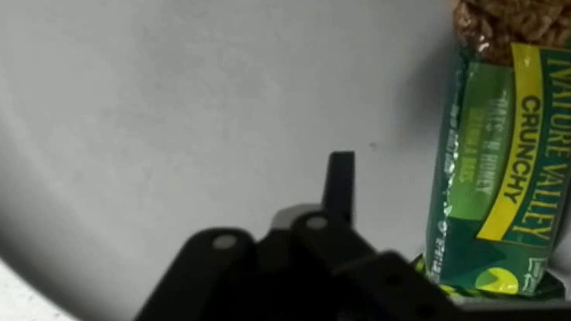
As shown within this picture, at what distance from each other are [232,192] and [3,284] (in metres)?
0.127

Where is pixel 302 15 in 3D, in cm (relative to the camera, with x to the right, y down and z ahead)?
(0.6, -4.7, 18.3)

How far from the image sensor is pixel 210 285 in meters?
0.105

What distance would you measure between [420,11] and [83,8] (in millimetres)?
115

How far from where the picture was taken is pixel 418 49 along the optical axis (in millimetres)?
179

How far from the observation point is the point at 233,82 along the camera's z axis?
20.1 centimetres

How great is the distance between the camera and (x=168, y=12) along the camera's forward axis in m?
0.195

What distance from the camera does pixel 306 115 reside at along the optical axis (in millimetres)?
200

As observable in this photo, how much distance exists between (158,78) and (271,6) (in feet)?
0.166

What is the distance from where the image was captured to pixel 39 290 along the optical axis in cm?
25.0

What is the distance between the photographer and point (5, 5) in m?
0.209

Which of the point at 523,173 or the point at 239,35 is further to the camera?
the point at 239,35

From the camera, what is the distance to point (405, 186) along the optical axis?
0.667 ft

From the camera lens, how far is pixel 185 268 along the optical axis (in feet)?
0.363

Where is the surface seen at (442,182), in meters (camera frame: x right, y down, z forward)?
(0.051, 0.007, 0.178)

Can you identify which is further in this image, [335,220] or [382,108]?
[382,108]

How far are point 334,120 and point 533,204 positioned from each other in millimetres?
73

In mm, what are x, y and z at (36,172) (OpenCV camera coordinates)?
(-96, 4, 239)

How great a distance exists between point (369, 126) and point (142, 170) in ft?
0.299

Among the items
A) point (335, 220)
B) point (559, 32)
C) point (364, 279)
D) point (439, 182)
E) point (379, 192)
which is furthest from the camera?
point (379, 192)

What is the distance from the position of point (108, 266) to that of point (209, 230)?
145 millimetres

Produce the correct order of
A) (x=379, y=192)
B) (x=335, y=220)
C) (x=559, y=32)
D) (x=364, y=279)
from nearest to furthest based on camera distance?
(x=364, y=279) < (x=335, y=220) < (x=559, y=32) < (x=379, y=192)
